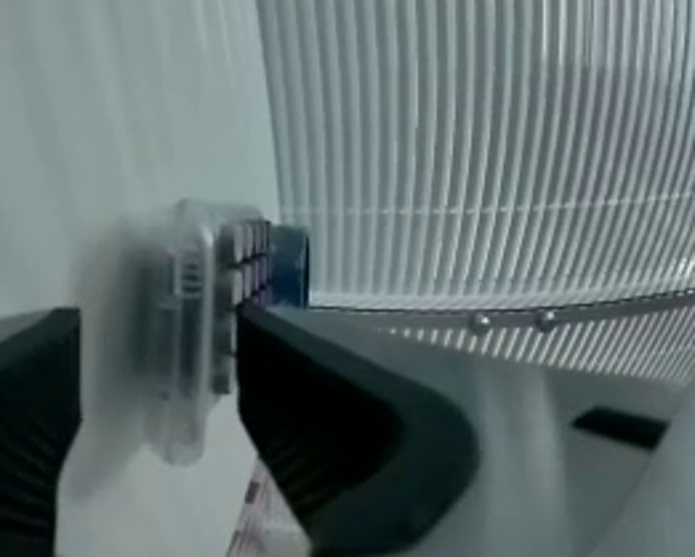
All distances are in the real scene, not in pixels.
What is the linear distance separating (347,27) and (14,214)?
0.379m

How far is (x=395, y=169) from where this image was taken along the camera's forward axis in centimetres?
47.5

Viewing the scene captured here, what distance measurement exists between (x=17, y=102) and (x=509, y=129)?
0.480 metres

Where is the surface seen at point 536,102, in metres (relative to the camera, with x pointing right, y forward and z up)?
(0.216, 0.434, 0.169)

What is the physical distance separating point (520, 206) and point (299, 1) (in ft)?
1.171

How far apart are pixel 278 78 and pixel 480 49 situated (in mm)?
212

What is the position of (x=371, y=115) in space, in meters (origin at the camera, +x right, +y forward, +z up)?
(0.034, 0.428, 0.168)

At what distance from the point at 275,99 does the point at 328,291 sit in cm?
29.0

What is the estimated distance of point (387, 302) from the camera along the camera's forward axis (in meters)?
0.616

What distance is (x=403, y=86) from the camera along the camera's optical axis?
0.409 meters

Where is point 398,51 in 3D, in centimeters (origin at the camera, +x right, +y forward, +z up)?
(6.5, 38.3, 21.7)

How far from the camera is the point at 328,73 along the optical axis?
39.1cm

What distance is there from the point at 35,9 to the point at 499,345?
0.718 metres

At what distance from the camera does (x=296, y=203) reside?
501 mm

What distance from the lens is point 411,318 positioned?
0.630 m

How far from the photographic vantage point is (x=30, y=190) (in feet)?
0.254

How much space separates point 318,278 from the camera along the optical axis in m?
0.586

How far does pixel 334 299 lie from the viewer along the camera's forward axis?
0.615 metres
